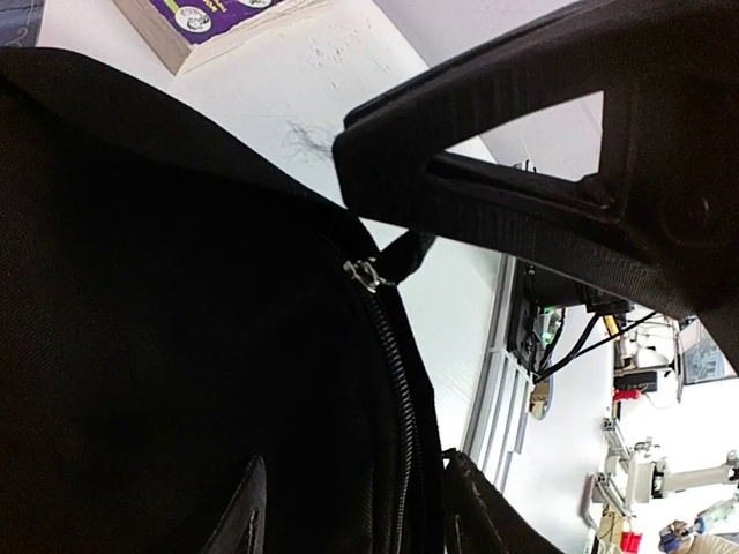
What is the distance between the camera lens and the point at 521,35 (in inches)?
2.13

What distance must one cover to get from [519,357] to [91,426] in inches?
15.22

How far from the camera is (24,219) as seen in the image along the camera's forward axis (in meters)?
0.128

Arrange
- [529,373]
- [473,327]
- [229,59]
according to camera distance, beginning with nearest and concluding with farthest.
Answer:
[229,59] → [473,327] → [529,373]

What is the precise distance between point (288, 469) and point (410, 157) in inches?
6.32

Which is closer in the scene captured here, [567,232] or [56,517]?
[567,232]

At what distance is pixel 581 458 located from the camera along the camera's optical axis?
1.733 feet

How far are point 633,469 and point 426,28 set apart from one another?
1.041m

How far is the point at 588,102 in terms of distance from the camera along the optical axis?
40.9 cm

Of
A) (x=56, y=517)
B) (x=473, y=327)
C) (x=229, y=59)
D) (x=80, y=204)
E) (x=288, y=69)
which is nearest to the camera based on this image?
(x=56, y=517)

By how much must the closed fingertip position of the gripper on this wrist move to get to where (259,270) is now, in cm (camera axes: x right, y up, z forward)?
(-4.6, 5.1, 8.0)

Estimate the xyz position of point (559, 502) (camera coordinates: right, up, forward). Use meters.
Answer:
(0.282, -0.329, 0.439)

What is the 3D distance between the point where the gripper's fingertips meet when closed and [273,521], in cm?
10.7

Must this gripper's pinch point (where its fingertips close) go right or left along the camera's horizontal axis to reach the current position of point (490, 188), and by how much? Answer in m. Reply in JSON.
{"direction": "right", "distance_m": 0.023}

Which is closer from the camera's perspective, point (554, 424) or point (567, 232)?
point (567, 232)

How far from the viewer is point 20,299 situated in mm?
123

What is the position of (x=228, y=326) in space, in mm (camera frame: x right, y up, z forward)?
(-63, -27, 180)

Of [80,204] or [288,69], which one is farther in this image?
[288,69]

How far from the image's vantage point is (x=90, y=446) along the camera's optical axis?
13.2 cm

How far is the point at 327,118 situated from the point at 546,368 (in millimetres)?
376

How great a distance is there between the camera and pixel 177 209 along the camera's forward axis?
167mm

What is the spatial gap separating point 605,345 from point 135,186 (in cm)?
88.2

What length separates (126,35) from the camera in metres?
0.175

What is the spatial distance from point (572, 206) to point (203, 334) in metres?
0.164

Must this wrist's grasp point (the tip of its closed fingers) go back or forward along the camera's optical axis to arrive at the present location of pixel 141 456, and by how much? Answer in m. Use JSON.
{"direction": "forward", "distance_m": 0.052}

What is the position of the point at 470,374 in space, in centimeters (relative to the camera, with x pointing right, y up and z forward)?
(10.2, -9.6, 34.4)

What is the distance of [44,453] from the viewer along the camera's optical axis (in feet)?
0.379
